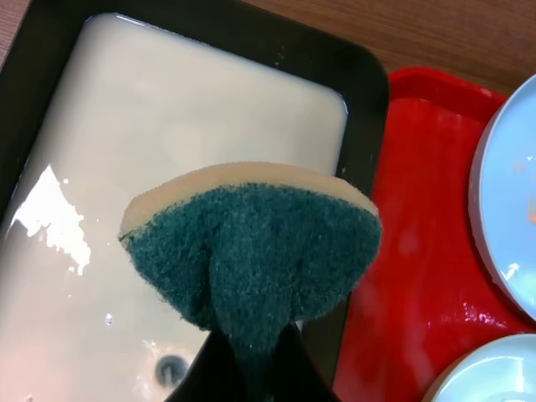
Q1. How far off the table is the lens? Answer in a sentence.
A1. It's 208 mm up.

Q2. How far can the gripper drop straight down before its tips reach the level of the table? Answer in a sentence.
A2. I'd estimate 110 mm.

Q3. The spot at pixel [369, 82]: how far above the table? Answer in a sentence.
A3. Its height is 28 mm.

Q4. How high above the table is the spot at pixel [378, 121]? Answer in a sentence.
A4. Its height is 31 mm.

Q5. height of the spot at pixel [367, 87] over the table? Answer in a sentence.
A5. Its height is 24 mm.

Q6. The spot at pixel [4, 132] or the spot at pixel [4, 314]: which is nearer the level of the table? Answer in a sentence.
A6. It's the spot at pixel [4, 314].

